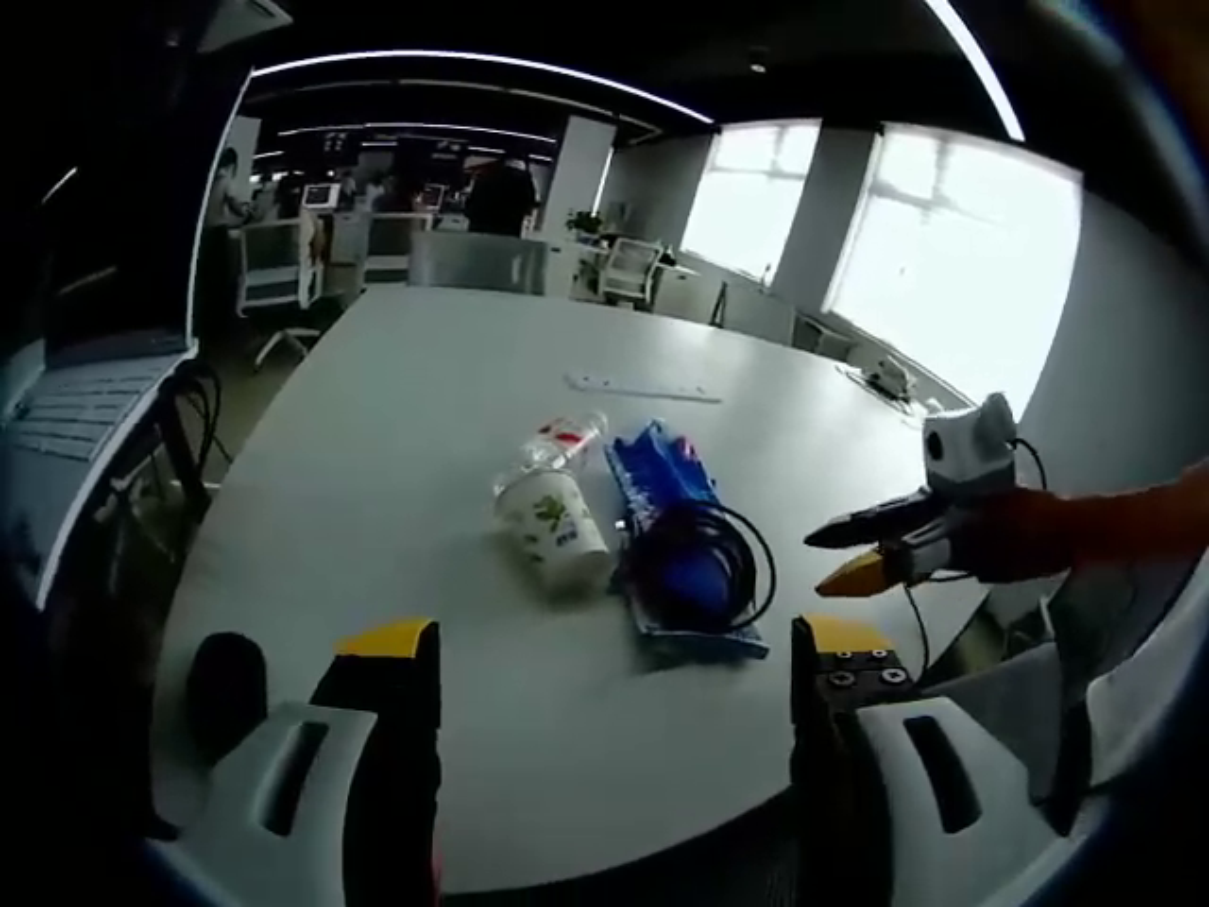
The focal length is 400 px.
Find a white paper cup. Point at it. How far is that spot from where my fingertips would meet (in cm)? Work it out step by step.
Where the fingertips would meet: at (608, 605), depth ~ 12.4 cm
White paper cup: at (543, 511), depth ~ 28.9 cm
Forward = object depth - fingertip depth = 28.9 - 12.4 = 16.5 cm
Right of the fingertips ~ -5.1 cm
Down from the fingertips ~ -0.7 cm
Total distance = sqrt(forward**2 + right**2 + down**2) = sqrt(16.5**2 + (-5.1)**2 + (-0.7)**2) = 17.3 cm
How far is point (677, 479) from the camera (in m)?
0.382
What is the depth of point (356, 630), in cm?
21.0
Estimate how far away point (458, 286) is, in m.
1.006
